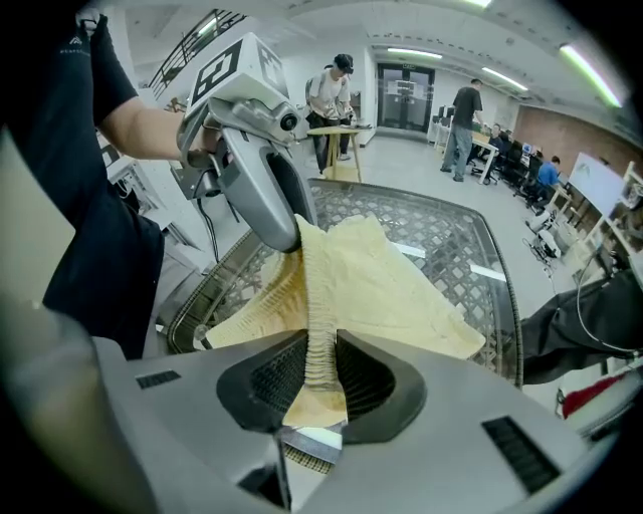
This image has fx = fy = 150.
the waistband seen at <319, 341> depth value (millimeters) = 101
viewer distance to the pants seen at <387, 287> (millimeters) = 215
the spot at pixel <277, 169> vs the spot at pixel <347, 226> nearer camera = spot at pixel <277, 169>
